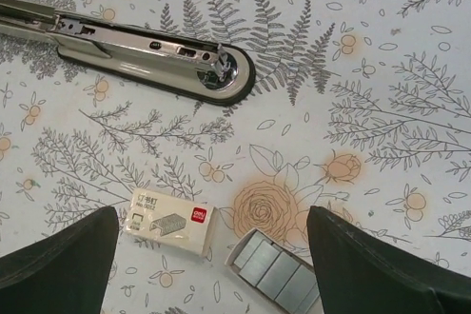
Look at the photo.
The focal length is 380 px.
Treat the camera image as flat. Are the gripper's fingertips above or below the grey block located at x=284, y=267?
In the camera image, the gripper's fingertips are above the grey block located at x=284, y=267.
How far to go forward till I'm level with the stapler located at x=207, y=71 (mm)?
Still 116 millimeters.
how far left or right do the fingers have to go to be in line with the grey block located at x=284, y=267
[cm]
About 4.1 centimeters to the right, I think.
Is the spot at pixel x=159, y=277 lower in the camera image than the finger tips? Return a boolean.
True.
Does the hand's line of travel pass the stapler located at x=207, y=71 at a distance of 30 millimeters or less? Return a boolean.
True
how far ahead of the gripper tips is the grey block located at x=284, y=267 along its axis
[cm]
I'd say 1.2 centimeters.
